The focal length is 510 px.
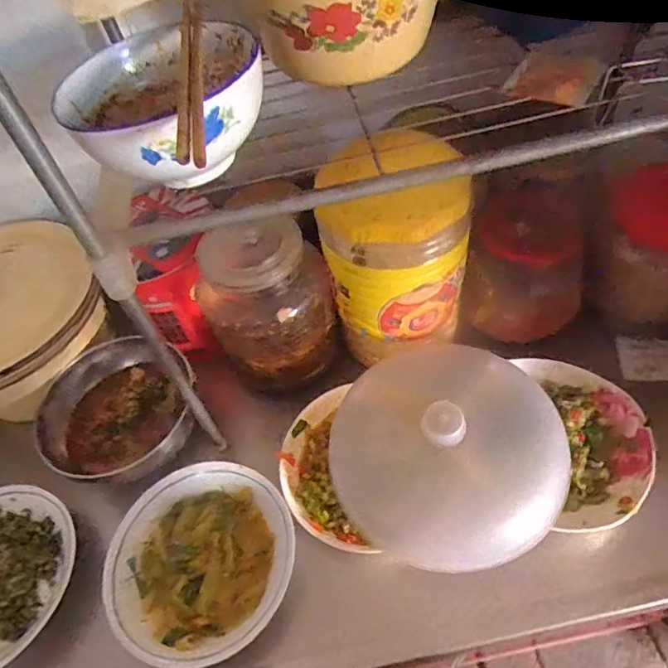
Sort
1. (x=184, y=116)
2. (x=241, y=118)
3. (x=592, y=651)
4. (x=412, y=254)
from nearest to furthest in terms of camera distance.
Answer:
(x=184, y=116) → (x=241, y=118) → (x=412, y=254) → (x=592, y=651)

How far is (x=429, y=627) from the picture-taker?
18.78 inches

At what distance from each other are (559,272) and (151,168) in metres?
0.401

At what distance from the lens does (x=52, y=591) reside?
1.660ft

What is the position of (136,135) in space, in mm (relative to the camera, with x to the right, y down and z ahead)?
(-119, -119, 308)

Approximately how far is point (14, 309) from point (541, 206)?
25.21 inches

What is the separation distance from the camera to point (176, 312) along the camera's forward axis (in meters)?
0.612

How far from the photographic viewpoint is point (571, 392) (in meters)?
0.543

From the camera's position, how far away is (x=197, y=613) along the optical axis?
0.472 m

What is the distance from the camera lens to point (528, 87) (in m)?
0.402

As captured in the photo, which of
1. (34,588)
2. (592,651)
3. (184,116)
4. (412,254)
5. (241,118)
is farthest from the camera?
(592,651)

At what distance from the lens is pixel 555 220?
0.531 m

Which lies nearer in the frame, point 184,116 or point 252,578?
point 184,116

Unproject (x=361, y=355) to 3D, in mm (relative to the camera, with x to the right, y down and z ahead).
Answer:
(32, 25, 597)

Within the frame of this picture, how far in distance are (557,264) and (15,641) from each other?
64.0cm

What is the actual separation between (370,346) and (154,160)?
32.0 cm

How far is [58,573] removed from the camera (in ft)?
1.692

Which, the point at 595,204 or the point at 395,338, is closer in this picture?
the point at 395,338

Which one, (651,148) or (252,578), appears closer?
(252,578)

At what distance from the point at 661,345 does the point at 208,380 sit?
564 mm

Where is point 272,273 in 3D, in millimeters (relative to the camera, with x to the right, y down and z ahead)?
(-61, -60, 508)

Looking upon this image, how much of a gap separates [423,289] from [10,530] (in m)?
0.511

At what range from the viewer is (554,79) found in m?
0.400
